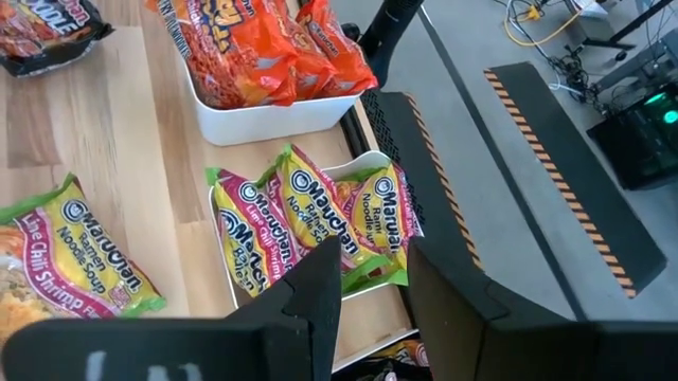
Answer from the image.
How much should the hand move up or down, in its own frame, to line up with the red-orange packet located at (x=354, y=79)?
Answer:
Up: 38 millimeters.
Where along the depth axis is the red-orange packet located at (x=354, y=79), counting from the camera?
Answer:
384 millimeters.
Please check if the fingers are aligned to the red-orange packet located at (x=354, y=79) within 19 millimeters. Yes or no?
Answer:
No.
